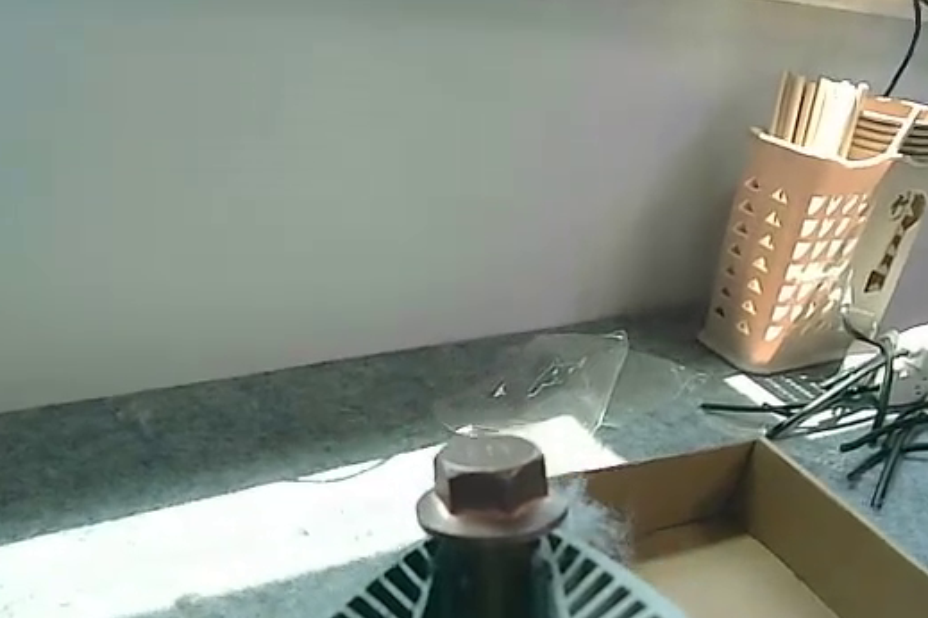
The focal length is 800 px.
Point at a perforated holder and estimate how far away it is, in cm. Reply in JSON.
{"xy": [801, 206], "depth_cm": 53.5}
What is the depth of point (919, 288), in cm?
84.1
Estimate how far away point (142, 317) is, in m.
0.448
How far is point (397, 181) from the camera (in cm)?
48.9
